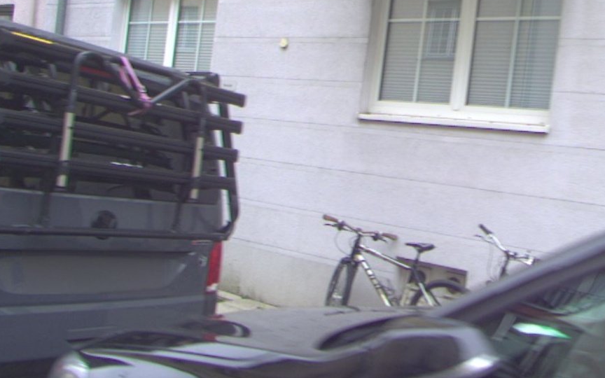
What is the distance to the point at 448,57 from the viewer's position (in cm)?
599

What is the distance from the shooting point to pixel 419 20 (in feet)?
20.3

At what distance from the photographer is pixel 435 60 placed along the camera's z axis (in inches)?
240

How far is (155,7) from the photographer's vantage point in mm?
8902

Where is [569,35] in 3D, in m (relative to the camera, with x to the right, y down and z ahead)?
(2.05, -1.14, 5.04)

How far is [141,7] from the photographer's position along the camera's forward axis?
9280mm

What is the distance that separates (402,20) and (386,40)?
9.4 inches

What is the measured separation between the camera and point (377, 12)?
6.39 meters

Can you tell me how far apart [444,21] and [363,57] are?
834 mm

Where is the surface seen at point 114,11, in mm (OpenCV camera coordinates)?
(-2211, -2094, 9122)

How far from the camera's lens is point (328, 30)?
22.0 feet

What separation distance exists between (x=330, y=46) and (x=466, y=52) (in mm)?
1433

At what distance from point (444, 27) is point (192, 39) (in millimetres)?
3414

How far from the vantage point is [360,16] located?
6.46 meters

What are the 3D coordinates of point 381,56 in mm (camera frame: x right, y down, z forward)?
(755, -1197, 6452)

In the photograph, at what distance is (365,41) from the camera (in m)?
6.40

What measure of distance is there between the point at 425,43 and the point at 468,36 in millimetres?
460
